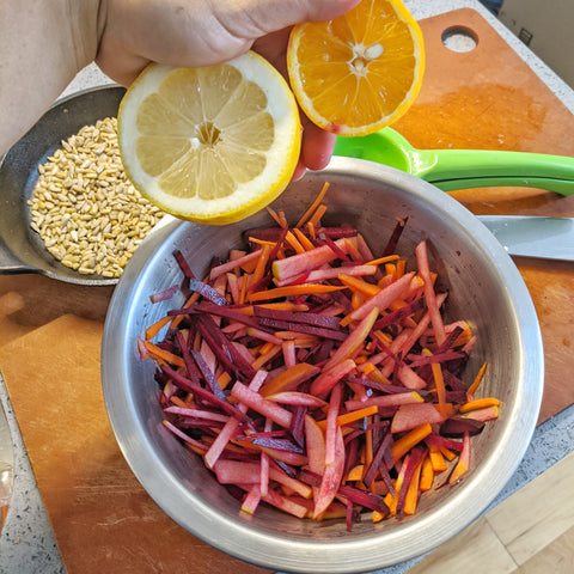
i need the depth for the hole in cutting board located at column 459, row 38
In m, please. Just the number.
0.510

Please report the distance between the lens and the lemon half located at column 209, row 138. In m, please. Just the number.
0.335

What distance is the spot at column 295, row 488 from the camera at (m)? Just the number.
0.336

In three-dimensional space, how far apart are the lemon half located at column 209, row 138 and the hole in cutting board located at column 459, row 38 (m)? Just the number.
0.245

